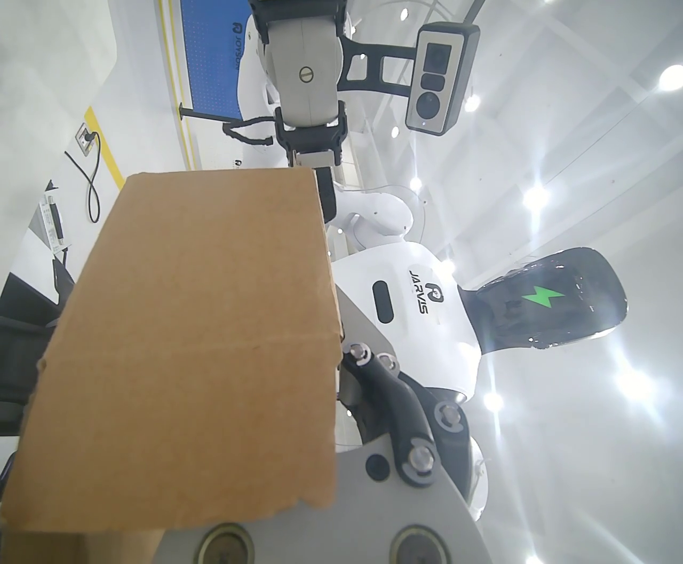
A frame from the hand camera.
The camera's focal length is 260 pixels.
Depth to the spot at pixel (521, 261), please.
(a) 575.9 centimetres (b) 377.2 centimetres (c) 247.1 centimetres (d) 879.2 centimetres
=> b
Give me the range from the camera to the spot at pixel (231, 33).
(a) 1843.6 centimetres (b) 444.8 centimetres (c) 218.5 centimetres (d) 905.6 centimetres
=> c
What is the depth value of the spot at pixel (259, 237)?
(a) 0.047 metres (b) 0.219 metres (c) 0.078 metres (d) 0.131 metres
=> c
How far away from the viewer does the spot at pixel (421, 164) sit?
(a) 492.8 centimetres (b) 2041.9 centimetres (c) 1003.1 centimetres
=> a
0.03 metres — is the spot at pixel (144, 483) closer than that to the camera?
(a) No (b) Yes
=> a
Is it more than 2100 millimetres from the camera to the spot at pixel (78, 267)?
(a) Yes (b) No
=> b
